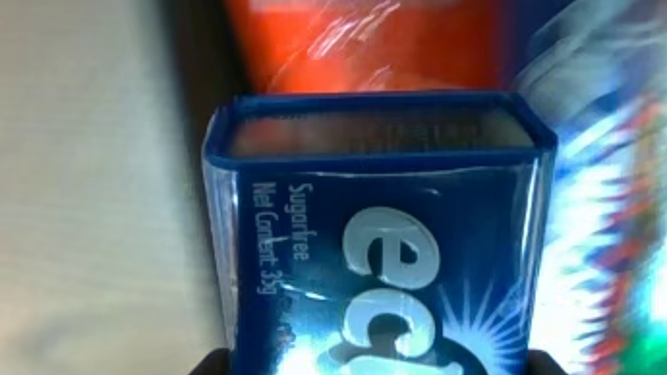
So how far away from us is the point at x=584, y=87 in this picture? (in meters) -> 0.124 meters.
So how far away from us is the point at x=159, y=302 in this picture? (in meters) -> 0.276 meters.
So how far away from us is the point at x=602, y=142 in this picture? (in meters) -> 0.129 meters.
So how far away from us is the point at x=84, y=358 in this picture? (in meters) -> 0.310 meters.
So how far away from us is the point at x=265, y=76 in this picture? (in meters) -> 0.144 meters.
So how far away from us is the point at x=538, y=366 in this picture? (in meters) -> 0.084 meters.
